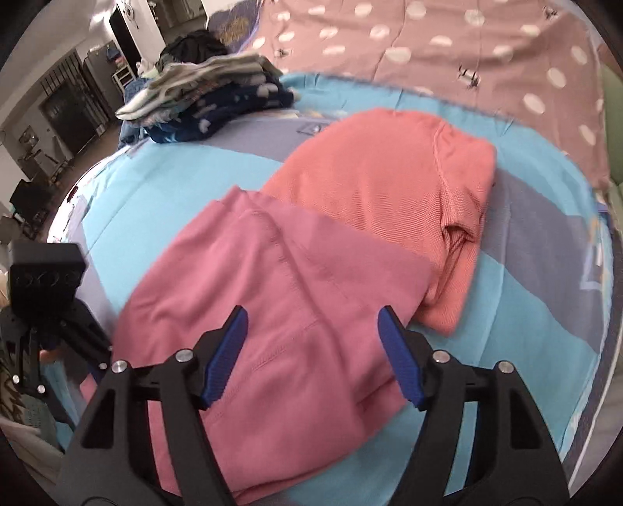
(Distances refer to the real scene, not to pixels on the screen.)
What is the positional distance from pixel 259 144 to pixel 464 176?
24.5 centimetres

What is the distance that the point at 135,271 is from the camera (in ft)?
0.710

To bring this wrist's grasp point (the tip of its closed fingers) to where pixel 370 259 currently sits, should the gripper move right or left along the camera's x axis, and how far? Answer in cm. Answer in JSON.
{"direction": "right", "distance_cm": 3.9}

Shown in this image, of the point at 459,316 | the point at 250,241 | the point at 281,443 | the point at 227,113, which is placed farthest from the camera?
the point at 227,113

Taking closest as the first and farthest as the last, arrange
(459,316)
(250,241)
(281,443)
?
(281,443), (459,316), (250,241)

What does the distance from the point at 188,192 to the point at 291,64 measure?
0.588 metres

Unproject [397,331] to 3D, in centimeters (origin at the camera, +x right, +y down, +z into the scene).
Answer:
(3.6, 3.5, 9.1)

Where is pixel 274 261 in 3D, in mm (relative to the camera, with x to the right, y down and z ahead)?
(-27, 11, 174)

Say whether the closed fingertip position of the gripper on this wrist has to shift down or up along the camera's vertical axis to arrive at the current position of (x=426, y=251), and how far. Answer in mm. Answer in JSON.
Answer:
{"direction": "up", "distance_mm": 34}

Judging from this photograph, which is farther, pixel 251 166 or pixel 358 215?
pixel 251 166

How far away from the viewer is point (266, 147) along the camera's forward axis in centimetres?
28.3

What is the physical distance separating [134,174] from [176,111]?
161 mm

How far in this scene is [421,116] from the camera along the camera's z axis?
26.3cm

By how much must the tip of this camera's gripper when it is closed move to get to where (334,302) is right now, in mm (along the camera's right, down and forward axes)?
(14, 0, 25)

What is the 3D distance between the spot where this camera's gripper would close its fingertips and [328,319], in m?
0.027

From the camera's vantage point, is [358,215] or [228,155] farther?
[228,155]

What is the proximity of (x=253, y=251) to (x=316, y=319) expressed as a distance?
2.67 inches

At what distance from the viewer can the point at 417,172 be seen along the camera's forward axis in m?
0.193

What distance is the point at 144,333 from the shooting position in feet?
0.477

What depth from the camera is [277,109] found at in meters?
0.415

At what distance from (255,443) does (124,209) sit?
362 millimetres

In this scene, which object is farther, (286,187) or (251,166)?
(251,166)

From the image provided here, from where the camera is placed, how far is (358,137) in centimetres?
23.4

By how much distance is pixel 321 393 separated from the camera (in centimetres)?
12.9

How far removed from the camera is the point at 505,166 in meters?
0.248

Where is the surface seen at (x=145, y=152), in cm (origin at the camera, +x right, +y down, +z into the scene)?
(-34.9, -20.0, 38.9)

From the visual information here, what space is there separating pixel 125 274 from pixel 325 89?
0.582 meters
